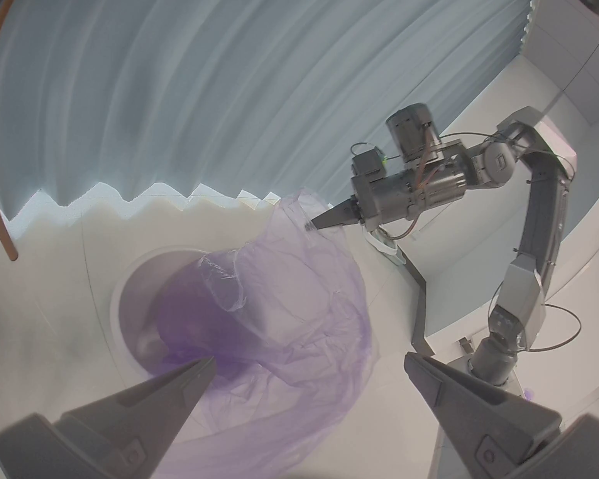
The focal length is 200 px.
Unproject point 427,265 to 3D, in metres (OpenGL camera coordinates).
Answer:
(1.345, -0.256, -1.853)

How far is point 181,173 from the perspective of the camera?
630 mm

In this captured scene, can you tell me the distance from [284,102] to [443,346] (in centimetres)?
144.5

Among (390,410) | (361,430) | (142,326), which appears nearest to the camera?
(142,326)

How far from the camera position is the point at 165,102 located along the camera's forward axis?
0.40 meters

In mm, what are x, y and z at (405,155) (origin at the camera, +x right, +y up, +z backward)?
(128, 105, -218)

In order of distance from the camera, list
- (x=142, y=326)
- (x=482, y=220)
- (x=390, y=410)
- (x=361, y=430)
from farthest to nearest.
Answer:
(x=482, y=220) → (x=390, y=410) → (x=361, y=430) → (x=142, y=326)

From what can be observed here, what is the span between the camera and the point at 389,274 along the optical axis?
1515mm

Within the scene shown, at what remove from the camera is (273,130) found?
68.8cm

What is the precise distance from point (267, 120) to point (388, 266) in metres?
1.44

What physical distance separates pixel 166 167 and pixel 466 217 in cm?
232.0

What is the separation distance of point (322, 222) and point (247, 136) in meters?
0.61

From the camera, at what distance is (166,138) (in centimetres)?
52.1

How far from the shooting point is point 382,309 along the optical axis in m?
1.05

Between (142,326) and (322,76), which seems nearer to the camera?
(142,326)

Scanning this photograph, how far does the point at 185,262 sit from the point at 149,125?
37.4cm

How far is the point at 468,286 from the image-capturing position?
42.77 inches

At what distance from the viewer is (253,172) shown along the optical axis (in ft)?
2.82

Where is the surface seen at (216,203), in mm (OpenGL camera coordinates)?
(-354, 159, -823)

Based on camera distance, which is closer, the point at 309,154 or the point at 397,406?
the point at 397,406

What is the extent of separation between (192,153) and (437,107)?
161.0 cm

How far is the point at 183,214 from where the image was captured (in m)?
0.67

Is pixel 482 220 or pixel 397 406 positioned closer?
pixel 397 406
